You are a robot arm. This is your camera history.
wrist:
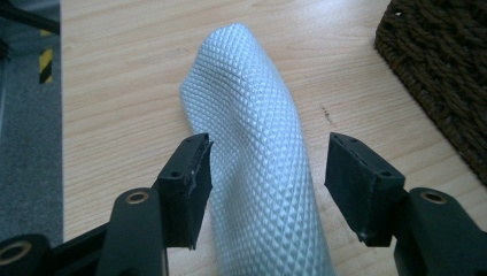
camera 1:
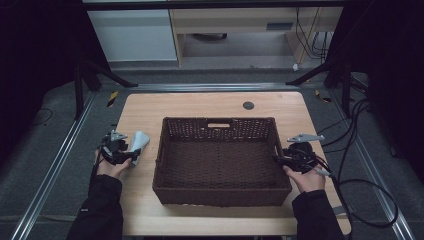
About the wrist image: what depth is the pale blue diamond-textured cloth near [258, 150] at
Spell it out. four inches
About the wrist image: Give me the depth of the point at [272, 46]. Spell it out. seven inches
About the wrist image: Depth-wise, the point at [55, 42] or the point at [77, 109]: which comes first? the point at [77, 109]
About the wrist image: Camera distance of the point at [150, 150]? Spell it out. six inches
